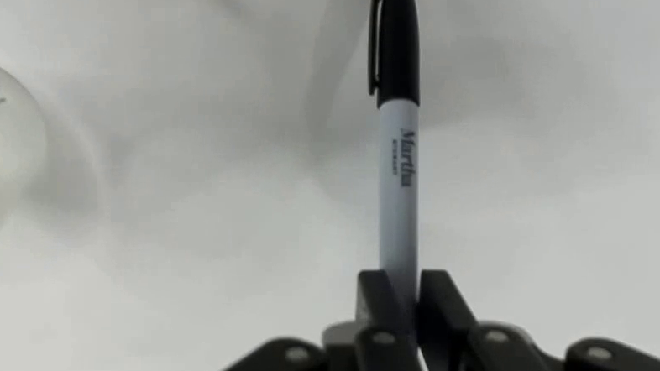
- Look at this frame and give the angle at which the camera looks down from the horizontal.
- 59°.
